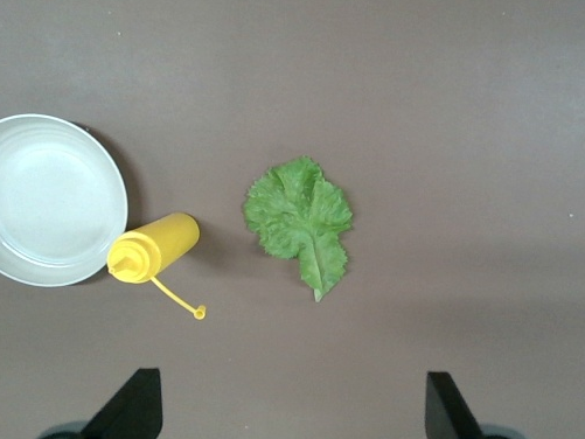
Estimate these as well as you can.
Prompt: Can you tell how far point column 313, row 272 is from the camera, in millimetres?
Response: 533 millimetres.

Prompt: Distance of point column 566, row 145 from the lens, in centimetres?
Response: 50.6 centimetres.

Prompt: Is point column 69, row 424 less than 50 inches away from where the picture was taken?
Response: Yes.

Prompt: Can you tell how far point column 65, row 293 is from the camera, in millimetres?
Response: 580 millimetres.

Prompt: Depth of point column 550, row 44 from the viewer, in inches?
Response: 19.2 inches.

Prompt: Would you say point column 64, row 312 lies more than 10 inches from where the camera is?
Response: Yes.

